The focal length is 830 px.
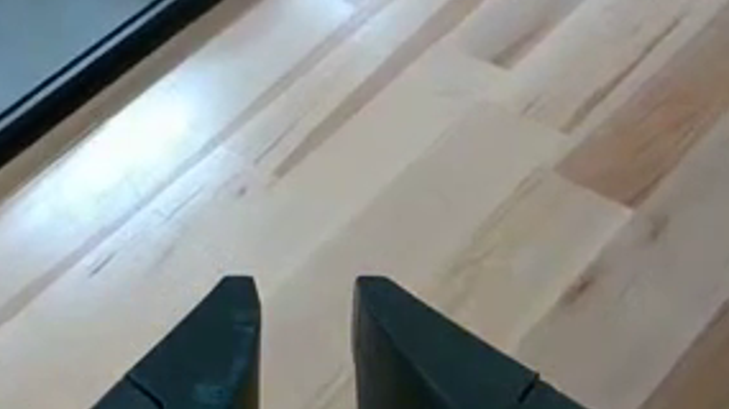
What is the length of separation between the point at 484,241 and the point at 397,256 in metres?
0.035

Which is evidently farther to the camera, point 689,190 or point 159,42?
point 159,42

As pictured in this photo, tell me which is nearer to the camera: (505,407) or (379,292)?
(505,407)

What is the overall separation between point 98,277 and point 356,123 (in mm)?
141

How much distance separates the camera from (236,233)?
0.368 m

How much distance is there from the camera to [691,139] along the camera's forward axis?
14.17 inches

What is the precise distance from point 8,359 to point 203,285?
9.0cm

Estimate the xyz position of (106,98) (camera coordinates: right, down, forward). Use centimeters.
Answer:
(-14.6, -6.0, 45.0)

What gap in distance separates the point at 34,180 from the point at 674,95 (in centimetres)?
30.8

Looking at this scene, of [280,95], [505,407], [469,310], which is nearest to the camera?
[505,407]

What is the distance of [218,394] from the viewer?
7.1 cm

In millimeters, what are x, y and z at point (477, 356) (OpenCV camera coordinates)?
(10, 15, 83)

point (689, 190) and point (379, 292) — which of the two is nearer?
point (379, 292)

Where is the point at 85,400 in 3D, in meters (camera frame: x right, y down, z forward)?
(-0.112, 0.079, 0.322)

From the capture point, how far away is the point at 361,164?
383mm

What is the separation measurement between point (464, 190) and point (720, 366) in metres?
0.118

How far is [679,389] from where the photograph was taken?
290 millimetres

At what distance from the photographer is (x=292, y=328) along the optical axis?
329 millimetres

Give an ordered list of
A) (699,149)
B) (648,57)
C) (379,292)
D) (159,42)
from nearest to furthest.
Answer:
(379,292), (699,149), (648,57), (159,42)

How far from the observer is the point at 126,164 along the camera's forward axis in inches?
16.18

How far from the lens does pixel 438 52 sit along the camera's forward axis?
42.6 cm

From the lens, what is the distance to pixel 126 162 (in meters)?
0.412

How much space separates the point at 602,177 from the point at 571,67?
0.230 feet
